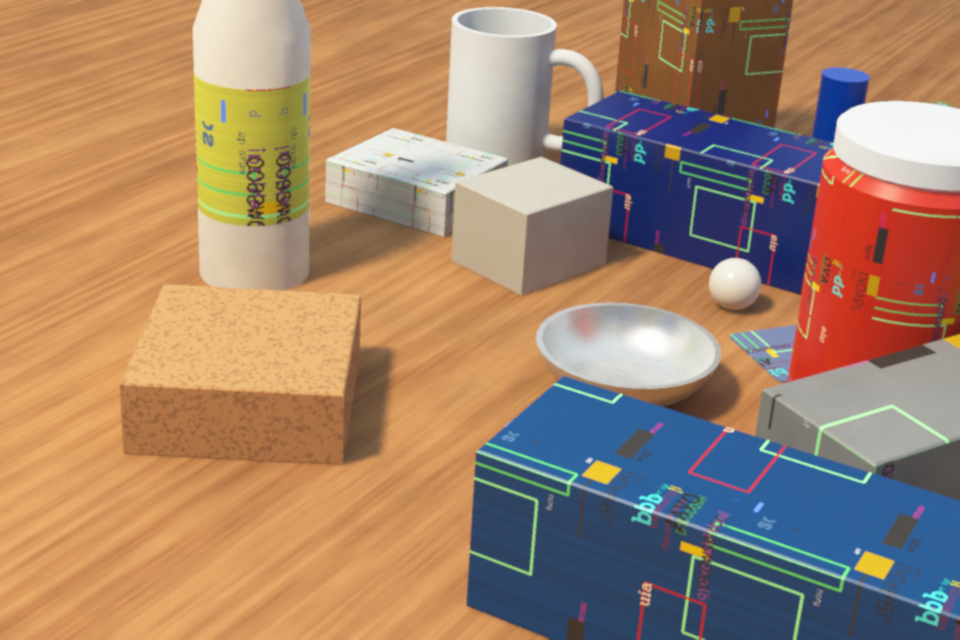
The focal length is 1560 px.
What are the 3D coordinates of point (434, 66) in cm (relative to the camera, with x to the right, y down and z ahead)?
(-3.5, -19.8, 121.8)

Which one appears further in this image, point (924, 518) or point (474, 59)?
point (474, 59)

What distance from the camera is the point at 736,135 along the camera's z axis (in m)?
0.910

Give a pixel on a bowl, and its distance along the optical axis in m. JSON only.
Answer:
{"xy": [629, 350], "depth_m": 0.792}

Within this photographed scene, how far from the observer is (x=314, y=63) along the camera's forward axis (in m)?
1.208

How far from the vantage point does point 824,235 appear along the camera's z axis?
69.6cm

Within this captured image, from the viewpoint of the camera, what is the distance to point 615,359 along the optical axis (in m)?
0.788

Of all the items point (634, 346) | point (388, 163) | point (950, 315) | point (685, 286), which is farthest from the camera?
point (388, 163)

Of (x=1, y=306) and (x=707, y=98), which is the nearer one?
(x=1, y=306)

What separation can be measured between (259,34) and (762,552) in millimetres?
393

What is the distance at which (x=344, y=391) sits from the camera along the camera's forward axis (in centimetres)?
68.0

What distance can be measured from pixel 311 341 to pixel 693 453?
0.698 feet

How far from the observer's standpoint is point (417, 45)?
49.81 inches

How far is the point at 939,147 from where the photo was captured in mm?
665

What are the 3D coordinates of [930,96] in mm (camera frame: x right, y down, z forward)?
(351, -174, 1219)

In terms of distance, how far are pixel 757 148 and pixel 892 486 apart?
0.362 m

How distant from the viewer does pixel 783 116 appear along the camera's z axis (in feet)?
3.792

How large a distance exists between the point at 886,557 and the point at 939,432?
0.091 metres
